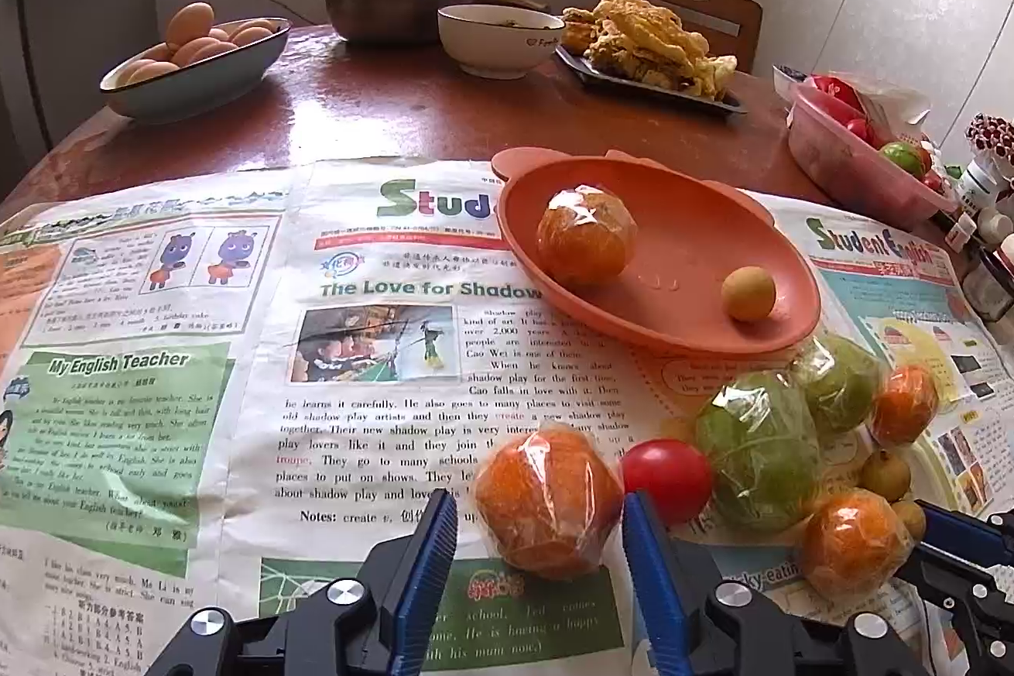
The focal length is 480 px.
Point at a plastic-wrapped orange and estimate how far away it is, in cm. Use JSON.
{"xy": [547, 498], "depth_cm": 10.8}
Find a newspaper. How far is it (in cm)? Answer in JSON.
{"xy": [186, 393], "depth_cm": 13.8}
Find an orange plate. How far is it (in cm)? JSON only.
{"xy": [698, 229], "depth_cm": 24.1}
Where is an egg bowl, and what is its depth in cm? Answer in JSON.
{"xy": [203, 86], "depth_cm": 23.9}
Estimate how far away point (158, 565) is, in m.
0.103
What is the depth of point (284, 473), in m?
0.131
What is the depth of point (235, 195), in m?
0.202
